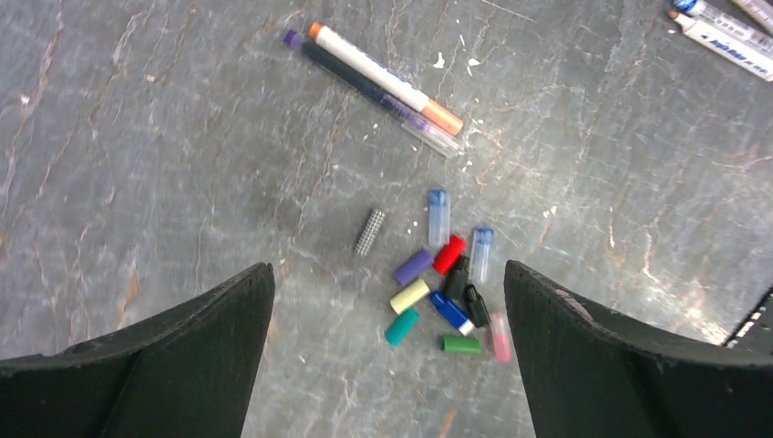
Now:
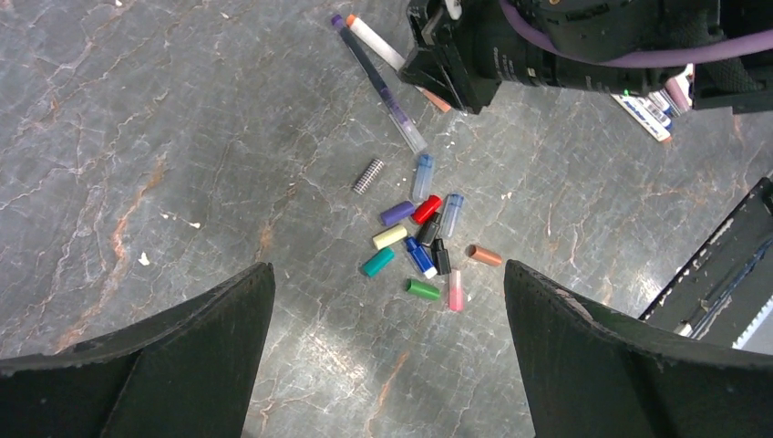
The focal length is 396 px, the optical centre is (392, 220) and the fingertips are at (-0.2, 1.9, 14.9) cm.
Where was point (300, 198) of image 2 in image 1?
[296, 274]
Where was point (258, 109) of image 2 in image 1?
[221, 183]
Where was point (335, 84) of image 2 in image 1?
[305, 127]
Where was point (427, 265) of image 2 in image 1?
[460, 321]
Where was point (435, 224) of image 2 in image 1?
[462, 270]
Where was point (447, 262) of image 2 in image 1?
[484, 312]
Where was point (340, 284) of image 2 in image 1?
[363, 356]
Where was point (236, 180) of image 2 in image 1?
[219, 271]
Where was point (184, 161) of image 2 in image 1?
[157, 265]
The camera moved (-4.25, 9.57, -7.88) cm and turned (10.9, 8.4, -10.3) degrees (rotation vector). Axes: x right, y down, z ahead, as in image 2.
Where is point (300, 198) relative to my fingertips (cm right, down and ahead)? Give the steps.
Same point in image 1: (296, 274)
Lens distortion: small
With the camera's turn undone = (296, 274) rotated by (-10.9, -8.4, 10.3) degrees = (210, 333)
Disparity in y = 333 − 198 = 135 px
Pixels from centre = 333 − 220 = 113 px
Depth = (focal length × move down − pixels from centre × move ahead) / disparity = (396 × 9.57 − 113 × (-7.88)) / 135 = (3789.72 − (-890.44)) / 135 = 4680.16 / 135 = 34.7 cm
Right of the camera = (x − centre x) × depth / focal length = (300 − 392) × 34.7 / 396 = -8.1 cm
Down from the camera = (y − centre y) × depth / focal length = (198 − 220) × 34.7 / 396 = -1.9 cm
Offset = (right, down, depth) − fingertips = (-8.1, -1.9, 34.7) − (-0.2, 1.9, 14.9) = (-7.9, -3.8, 19.8) cm
Between the fingers? no
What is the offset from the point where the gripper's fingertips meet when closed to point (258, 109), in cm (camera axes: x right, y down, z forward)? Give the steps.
Same point in image 1: (221, 183)
Lens distortion: small
With the camera's turn undone = (221, 183) rotated by (-10.9, -8.4, 10.3) degrees = (152, 221)
Disparity in y = 221 − 109 = 112 px
Pixels from centre = 221 − 220 = 1 px
Depth = (focal length × move down − pixels from centre × move ahead) / disparity = (396 × 9.57 − 1 × (-7.88)) / 112 = (3789.72 − (-7.88)) / 112 = 3797.6 / 112 = 33.9 cm
Right of the camera ≈ -11.6 cm
Down from the camera ≈ -9.6 cm
Offset = (right, down, depth) − fingertips = (-11.6, -9.6, 33.9) − (-0.2, 1.9, 14.9) = (-11.4, -11.5, 19.0) cm
Between the fingers? no
